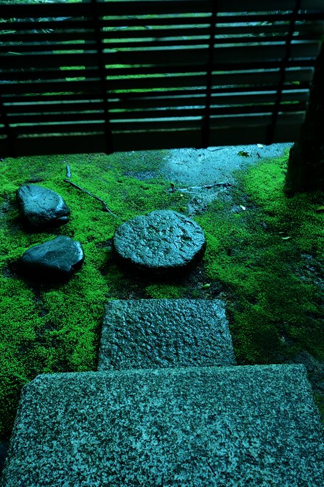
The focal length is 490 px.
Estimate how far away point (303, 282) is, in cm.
204.4
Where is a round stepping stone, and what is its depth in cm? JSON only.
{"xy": [159, 241], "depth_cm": 212.1}
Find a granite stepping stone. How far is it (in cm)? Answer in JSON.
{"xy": [165, 333], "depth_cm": 178.9}
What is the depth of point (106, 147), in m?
1.134
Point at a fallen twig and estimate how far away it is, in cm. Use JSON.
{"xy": [200, 187], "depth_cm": 263.1}
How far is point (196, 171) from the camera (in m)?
2.783
